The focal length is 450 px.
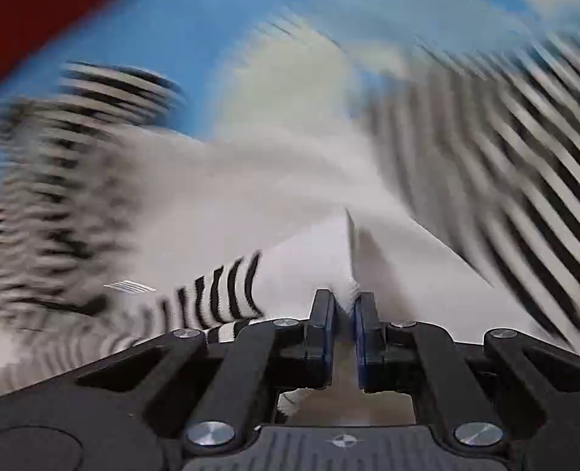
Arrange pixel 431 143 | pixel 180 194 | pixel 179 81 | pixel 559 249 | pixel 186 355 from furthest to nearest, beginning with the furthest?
pixel 179 81, pixel 180 194, pixel 431 143, pixel 559 249, pixel 186 355

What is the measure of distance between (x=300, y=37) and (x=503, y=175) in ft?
0.764

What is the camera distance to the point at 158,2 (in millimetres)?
523

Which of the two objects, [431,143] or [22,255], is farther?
[22,255]

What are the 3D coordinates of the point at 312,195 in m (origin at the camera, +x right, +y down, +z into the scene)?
(0.014, -0.025, 0.286)

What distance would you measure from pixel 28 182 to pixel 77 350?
186mm

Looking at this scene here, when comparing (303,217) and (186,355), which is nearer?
(186,355)

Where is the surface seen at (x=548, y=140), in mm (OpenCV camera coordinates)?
(157, -57, 241)

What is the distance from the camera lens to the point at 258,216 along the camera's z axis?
296 millimetres

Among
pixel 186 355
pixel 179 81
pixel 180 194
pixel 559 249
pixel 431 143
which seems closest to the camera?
pixel 186 355

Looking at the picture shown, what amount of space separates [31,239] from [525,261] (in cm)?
38.1

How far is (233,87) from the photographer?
0.383 m

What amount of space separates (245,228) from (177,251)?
53mm

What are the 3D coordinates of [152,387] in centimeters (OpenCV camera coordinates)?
(-2.4, 2.6, 7.3)

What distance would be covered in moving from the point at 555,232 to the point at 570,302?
0.137ft

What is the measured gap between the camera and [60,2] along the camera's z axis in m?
0.541

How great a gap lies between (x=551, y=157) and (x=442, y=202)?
0.075 meters

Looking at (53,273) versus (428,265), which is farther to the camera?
(53,273)

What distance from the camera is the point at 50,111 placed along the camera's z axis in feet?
1.319

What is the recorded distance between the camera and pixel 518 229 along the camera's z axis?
0.234 meters

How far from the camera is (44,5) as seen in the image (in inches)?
20.87

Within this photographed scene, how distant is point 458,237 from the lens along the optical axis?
0.242 metres

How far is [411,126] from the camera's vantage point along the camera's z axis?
0.888 ft
